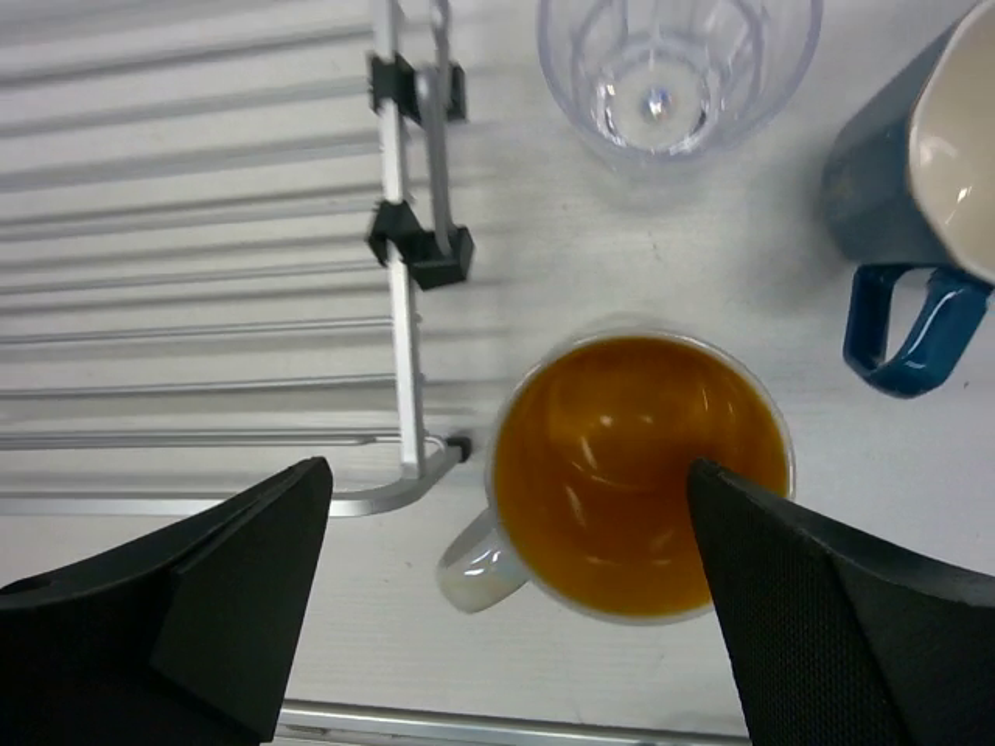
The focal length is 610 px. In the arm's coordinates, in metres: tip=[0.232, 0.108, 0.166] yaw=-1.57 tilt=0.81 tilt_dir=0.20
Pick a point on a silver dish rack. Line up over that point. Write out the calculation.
Silver dish rack: at (395, 229)
Going straight down, the gripper lands at: (569, 396)
Offset right in the picture ≈ -0.052 m
Offset up in the picture ≈ 0.065 m
Picture right, in the arm's axes = (cos(yaw), sin(yaw)) = (cos(-1.57), sin(-1.57)) = (0.001, -1.000)
Picture up, in the arm's axes = (-sin(yaw), cos(yaw)) = (1.000, 0.001)
Move = offset right · picture right + offset up · picture up = -0.052 · (0.001, -1.000) + 0.065 · (1.000, 0.001) = (0.065, 0.052) m
New position = tip + move = (0.232, 0.108) + (0.065, 0.052) = (0.297, 0.160) m
Length of the move = √(0.065² + 0.052²) = 0.083 m
Lined up already (within 0.02 m)? 0.083 ≥ 0.02, so no
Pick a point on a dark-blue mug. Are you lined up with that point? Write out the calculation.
Dark-blue mug: at (907, 193)
Going straight down, the gripper lands at: (569, 396)
Offset right in the picture ≈ 0.100 m
Offset up in the picture ≈ 0.068 m
Picture right, in the arm's axes = (cos(yaw), sin(yaw)) = (cos(-1.57), sin(-1.57)) = (0.001, -1.000)
Picture up, in the arm's axes = (-sin(yaw), cos(yaw)) = (1.000, 0.001)
Move = offset right · picture right + offset up · picture up = 0.100 · (0.001, -1.000) + 0.068 · (1.000, 0.001) = (0.068, -0.100) m
New position = tip + move = (0.232, 0.108) + (0.068, -0.100) = (0.300, 0.008) m
Length of the move = √(0.068² + (-0.100)²) = 0.121 m
Lined up (within 0.02 m)? 0.121 ≥ 0.02, so no
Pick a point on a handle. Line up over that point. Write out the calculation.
Handle: at (952, 314)
Going straight down, the gripper lands at: (569, 396)
Offset right in the picture ≈ 0.115 m
Offset up in the picture ≈ 0.036 m
Picture right, in the arm's axes = (cos(yaw), sin(yaw)) = (cos(-1.57), sin(-1.57)) = (0.001, -1.000)
Picture up, in the arm's axes = (-sin(yaw), cos(yaw)) = (1.000, 0.001)
Move = offset right · picture right + offset up · picture up = 0.115 · (0.001, -1.000) + 0.036 · (1.000, 0.001) = (0.036, -0.115) m
New position = tip + move = (0.232, 0.108) + (0.036, -0.115) = (0.268, -0.007) m
Length of the move = √(0.036² + (-0.115)²) = 0.121 m
Lined up already (within 0.02 m)? 0.121 ≥ 0.02, so no
